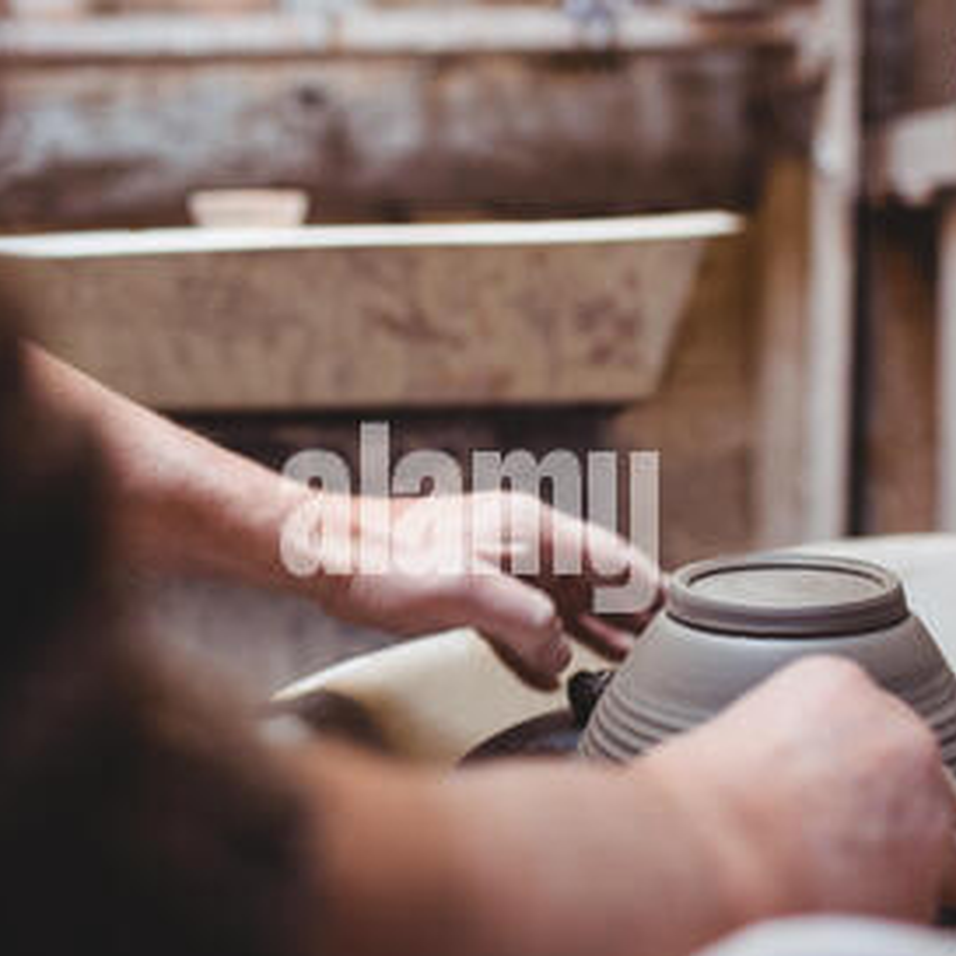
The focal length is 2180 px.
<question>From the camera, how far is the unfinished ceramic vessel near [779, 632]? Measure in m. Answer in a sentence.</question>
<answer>The camera is separated from the unfinished ceramic vessel near [779, 632] by 0.900m.</answer>
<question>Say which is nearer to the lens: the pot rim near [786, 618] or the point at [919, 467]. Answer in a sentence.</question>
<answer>Looking at the pot rim near [786, 618] and the point at [919, 467], what sits nearer the lens is the pot rim near [786, 618].</answer>
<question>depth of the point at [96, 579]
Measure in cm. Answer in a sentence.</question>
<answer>The distance between the lens and the point at [96, 579] is 63.6cm.</answer>
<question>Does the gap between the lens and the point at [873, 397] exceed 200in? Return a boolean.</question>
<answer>false</answer>
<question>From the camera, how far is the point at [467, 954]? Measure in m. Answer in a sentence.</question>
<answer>The range from the camera to the point at [467, 954] is 0.659m.</answer>
